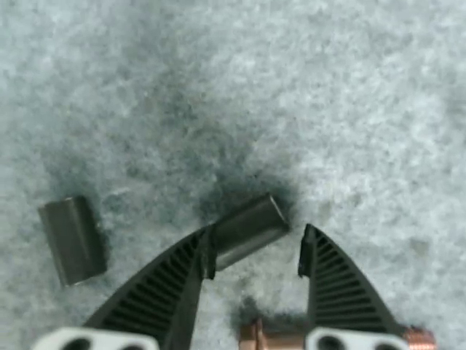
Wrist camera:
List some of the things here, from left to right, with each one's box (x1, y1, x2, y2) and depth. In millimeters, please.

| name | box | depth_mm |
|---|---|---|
| dark gray cylinder | [39, 196, 106, 286] | 127 |
| dark gray cylinder | [213, 194, 289, 271] | 121 |

